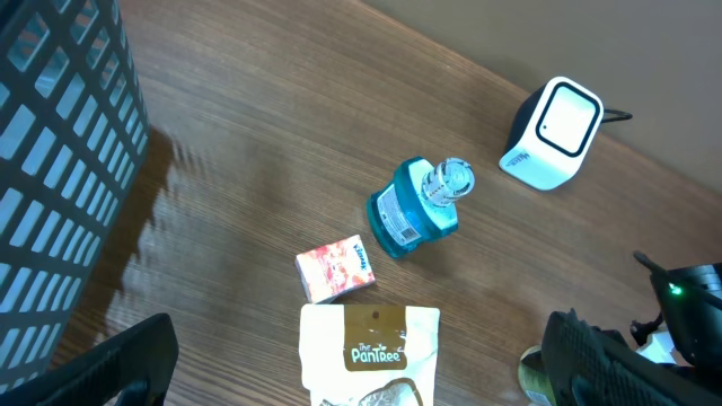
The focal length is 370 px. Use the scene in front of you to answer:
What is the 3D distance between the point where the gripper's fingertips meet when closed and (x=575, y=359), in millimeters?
51

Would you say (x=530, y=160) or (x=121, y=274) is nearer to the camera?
(x=121, y=274)

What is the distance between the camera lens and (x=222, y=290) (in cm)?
37.4

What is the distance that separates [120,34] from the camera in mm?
243

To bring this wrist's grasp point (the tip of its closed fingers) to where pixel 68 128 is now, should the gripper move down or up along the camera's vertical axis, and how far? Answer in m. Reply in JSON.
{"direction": "up", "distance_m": 0.078}

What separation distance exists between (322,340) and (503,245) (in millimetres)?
265

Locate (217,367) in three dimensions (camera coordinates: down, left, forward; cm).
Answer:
(15.8, 14.0, 35.2)

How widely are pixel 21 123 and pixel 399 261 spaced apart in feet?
1.15

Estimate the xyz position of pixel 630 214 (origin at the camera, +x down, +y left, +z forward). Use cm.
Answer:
(1.7, -40.8, 55.1)

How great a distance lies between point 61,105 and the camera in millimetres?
201

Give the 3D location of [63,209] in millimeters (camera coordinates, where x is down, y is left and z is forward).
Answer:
(4, 195, 237)

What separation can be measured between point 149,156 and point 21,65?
0.792ft

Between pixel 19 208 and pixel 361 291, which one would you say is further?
pixel 361 291

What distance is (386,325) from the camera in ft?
1.25

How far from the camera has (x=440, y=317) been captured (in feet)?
1.40

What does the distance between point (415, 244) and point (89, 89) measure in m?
0.29

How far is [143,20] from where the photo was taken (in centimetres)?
43.9

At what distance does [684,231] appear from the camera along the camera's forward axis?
1.870ft

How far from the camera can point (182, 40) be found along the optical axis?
0.45 m

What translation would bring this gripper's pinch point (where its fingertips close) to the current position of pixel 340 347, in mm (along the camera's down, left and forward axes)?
(107, 20, 262)

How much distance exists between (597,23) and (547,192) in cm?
22.3

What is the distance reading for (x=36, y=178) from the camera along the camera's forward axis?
19.9 centimetres

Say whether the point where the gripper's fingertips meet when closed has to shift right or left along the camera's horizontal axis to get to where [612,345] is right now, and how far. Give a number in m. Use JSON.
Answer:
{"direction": "right", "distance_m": 0.052}

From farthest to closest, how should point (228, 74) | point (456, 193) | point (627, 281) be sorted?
1. point (627, 281)
2. point (228, 74)
3. point (456, 193)

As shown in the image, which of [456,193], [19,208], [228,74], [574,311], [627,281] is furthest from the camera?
[627,281]

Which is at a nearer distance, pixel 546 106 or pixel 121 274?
pixel 121 274

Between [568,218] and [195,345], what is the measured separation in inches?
19.56
